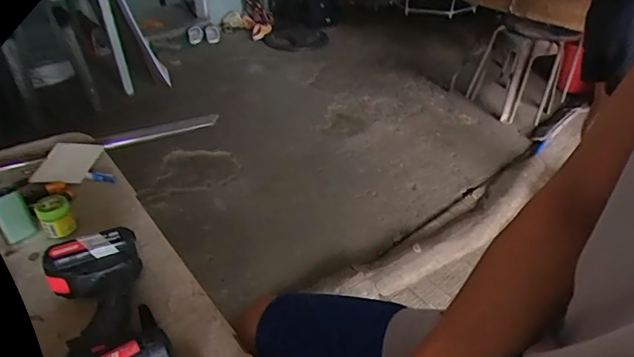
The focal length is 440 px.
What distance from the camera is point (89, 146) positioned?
34.46 inches

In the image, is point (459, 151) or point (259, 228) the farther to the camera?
point (459, 151)

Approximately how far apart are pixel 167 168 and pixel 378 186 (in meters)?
1.08

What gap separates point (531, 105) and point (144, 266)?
2334 millimetres

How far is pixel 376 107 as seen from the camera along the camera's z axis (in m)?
2.50

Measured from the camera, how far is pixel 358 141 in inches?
89.26

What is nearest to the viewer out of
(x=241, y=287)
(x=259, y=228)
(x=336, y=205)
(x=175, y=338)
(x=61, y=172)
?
(x=175, y=338)

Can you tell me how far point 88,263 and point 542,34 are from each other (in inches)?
89.30

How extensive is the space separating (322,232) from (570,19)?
157.0 centimetres

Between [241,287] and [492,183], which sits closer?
[241,287]

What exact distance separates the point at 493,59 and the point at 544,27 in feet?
1.27

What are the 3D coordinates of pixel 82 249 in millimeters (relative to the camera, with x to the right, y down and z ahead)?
(-297, 90, 555)

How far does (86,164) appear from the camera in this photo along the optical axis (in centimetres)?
82.0

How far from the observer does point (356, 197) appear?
6.606 ft

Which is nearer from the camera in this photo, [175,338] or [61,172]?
[175,338]

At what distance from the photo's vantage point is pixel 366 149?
7.271ft

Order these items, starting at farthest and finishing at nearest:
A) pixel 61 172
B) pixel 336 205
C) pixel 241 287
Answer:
pixel 336 205, pixel 241 287, pixel 61 172

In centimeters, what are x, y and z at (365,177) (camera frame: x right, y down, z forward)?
(23.0, -0.6, 208.5)

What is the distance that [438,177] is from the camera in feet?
6.76

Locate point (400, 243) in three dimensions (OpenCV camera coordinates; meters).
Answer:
(0.322, 0.250, 1.683)

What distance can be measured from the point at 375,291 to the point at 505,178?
982 millimetres

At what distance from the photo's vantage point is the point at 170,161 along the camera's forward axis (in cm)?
224.1

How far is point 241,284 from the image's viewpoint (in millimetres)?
1577
